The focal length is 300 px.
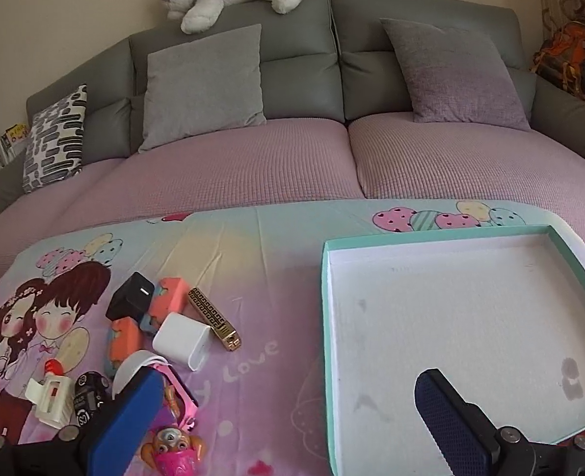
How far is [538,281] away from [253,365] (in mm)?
308

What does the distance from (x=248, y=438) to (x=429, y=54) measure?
37.70 inches

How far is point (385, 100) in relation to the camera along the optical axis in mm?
844

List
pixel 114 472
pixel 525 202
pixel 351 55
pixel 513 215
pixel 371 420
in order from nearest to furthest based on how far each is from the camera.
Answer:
pixel 114 472, pixel 371 420, pixel 513 215, pixel 525 202, pixel 351 55

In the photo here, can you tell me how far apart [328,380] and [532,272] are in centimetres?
26.1

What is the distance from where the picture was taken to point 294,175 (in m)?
0.533

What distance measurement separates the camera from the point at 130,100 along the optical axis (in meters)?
0.999

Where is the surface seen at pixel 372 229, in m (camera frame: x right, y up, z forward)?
(0.097, 0.012, 0.360)

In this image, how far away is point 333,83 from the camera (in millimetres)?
896

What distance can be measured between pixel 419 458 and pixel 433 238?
0.707 feet

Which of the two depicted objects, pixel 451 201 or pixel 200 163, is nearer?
pixel 451 201

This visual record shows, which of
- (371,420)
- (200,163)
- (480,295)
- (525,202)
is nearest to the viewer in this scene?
(371,420)

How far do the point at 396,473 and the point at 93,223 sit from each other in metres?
0.655

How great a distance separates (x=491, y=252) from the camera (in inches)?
11.43

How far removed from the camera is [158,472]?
0.531 ft

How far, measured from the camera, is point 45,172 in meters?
0.876

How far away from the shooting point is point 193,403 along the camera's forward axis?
20.2 cm

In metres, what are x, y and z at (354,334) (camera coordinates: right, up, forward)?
(0.054, -0.082, 0.245)

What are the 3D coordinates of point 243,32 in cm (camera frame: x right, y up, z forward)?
(-15.3, 68.2, 81.4)

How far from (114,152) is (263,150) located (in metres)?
0.756

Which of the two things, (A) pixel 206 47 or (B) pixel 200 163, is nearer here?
(B) pixel 200 163

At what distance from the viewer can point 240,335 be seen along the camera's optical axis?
26.5 cm

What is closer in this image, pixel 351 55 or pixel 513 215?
pixel 513 215
